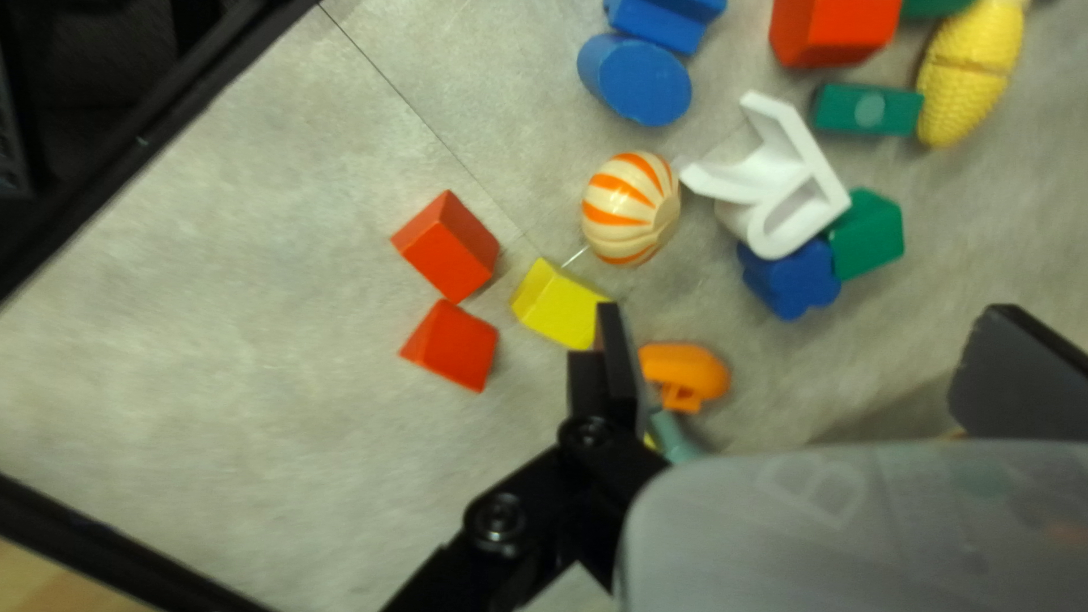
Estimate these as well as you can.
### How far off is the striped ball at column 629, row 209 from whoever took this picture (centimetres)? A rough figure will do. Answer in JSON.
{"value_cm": 28}

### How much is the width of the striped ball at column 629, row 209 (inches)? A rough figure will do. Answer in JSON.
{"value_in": 2}

